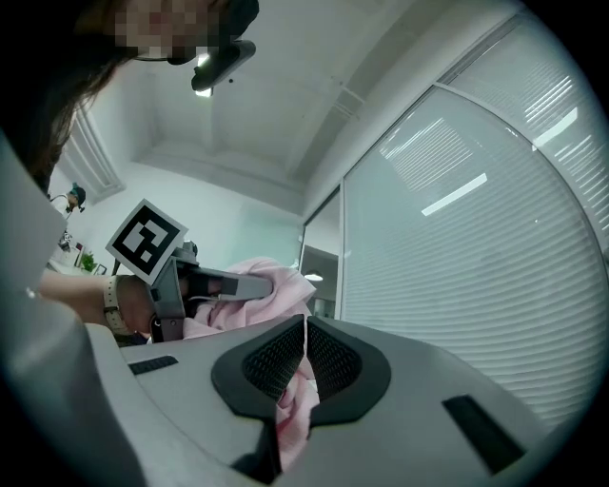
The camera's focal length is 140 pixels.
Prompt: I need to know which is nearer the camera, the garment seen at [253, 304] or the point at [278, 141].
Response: the garment seen at [253, 304]

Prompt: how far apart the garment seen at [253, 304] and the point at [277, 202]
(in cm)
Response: 225.0 centimeters

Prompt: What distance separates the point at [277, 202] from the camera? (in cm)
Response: 226.1 centimeters

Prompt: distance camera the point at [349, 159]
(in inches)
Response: 51.3 inches

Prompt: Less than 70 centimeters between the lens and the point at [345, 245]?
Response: no

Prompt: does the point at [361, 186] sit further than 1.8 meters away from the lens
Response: no

